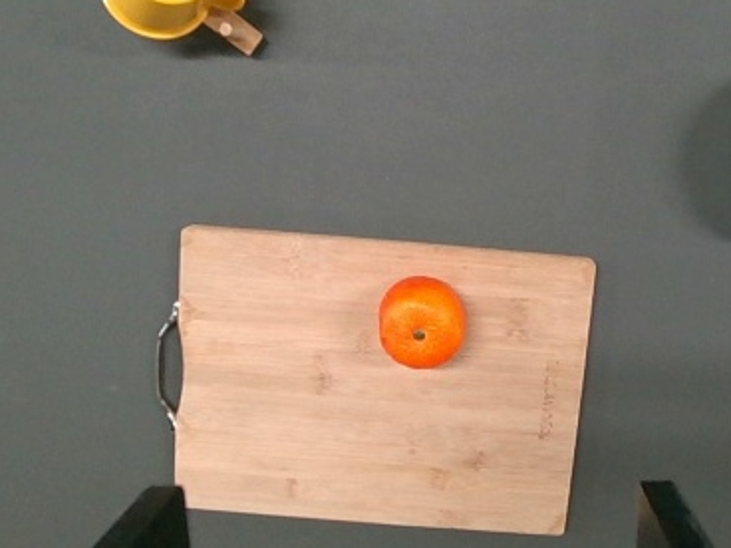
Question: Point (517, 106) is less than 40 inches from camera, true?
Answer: Yes

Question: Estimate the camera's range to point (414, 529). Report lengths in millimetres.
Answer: 673 millimetres

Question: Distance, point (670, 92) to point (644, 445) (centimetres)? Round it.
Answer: 30 centimetres

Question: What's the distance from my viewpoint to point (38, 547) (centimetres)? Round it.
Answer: 71 centimetres

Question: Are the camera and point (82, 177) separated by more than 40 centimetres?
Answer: Yes

